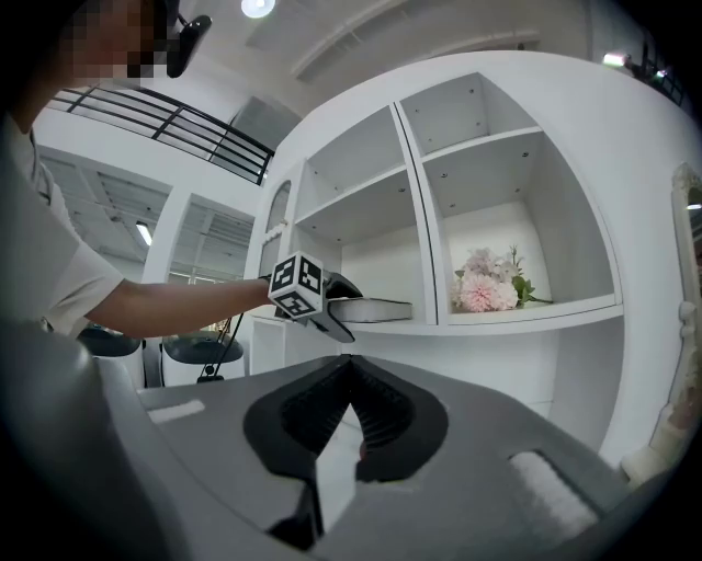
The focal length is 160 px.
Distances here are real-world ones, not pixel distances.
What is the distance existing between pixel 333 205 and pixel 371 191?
0.361 ft

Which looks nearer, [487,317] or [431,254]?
[487,317]

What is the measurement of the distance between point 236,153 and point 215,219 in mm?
924

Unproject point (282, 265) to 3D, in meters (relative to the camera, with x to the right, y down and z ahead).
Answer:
(-0.113, -0.019, 0.256)

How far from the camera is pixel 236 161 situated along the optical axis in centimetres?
168.0

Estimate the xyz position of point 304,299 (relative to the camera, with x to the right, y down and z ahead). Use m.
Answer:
(-0.071, 0.033, 0.239)

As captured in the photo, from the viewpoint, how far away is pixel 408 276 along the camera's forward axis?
0.49 m

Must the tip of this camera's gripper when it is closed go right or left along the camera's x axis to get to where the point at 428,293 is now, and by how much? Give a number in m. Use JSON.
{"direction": "right", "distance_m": 0.121}

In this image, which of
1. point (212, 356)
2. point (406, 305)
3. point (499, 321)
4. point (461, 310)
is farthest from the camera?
point (212, 356)

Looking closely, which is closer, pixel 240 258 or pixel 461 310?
pixel 461 310

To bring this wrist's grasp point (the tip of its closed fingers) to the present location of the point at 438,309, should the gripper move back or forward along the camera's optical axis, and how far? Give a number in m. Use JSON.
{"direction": "forward", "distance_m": 0.116}

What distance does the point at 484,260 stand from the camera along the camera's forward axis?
243 millimetres

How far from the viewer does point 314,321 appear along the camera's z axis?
1.021 ft

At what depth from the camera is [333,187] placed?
2.282 ft

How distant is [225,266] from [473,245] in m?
4.76

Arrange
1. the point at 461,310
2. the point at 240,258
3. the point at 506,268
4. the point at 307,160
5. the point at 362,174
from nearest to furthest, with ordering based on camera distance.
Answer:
the point at 506,268 < the point at 461,310 < the point at 307,160 < the point at 362,174 < the point at 240,258

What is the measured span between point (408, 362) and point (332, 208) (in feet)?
1.63

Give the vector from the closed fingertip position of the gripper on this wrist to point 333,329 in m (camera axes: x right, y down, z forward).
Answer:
(-0.031, 0.054, 0.227)

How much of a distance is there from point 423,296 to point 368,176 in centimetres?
55.3

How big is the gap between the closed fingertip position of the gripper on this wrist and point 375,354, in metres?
0.47

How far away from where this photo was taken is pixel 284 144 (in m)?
1.76

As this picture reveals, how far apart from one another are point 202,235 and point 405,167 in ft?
10.01

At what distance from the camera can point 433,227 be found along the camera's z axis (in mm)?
245

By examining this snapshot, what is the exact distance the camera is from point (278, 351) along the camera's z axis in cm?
66.2

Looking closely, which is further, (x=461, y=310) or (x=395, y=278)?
(x=395, y=278)

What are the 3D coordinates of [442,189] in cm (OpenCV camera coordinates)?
(20.9, -20.7, 33.1)

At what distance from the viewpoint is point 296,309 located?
0.26 m
